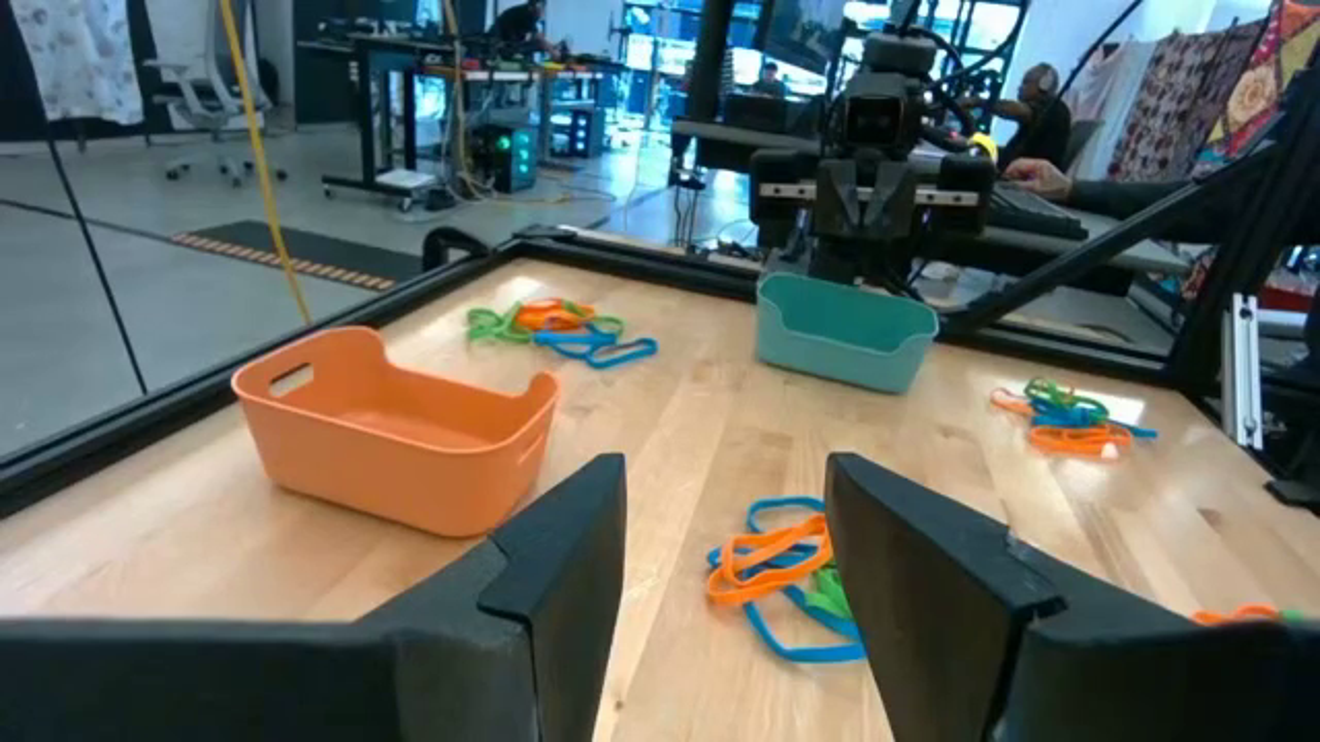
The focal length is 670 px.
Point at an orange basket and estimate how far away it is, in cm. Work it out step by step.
Pixel: (386, 440)
Endpoints: (234, 388), (538, 465)
Apparent span = √((538 − 234)² + (465 − 388)²) = 314 px
Physical span ≈ 15.4 cm
Depth = focal length × physical span ÷ apparent span = 670 × 15.4 ÷ 314 = 32.9 cm
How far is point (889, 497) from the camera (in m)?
0.086
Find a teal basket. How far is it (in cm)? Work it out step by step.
Pixel: (813, 343)
Endpoints: (758, 315), (927, 352)
Apparent span = √((927 − 758)² + (352 − 315)²) = 173 px
Physical span ≈ 14.1 cm
Depth = focal length × physical span ÷ apparent span = 670 × 14.1 ÷ 173 = 54.6 cm
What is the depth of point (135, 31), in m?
3.594
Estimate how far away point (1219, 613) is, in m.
0.360
